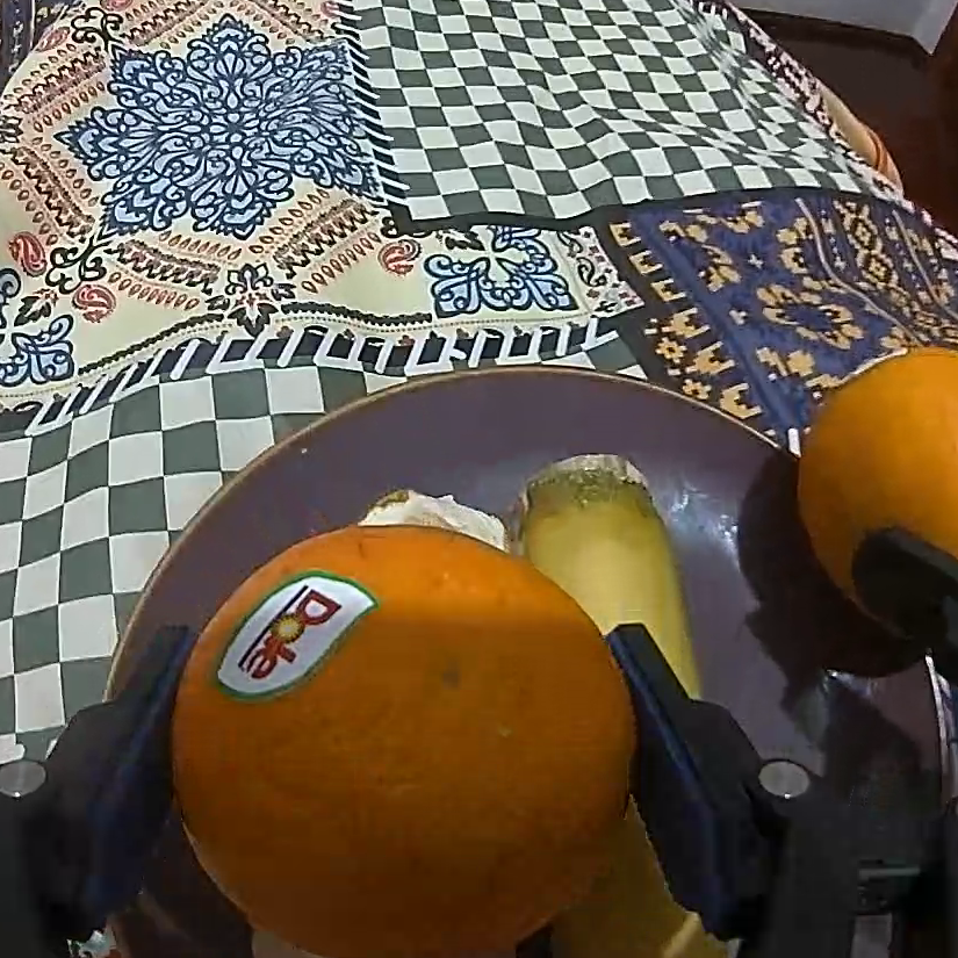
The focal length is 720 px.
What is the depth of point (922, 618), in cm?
9.8
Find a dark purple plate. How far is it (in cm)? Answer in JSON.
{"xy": [438, 430], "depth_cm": 16.4}
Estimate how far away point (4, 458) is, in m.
0.181
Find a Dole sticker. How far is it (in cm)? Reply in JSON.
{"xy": [299, 636], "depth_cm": 8.2}
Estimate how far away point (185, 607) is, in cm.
14.1
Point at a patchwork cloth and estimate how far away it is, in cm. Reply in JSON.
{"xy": [218, 146], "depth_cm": 24.6}
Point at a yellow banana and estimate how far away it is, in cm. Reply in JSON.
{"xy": [607, 542], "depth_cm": 13.7}
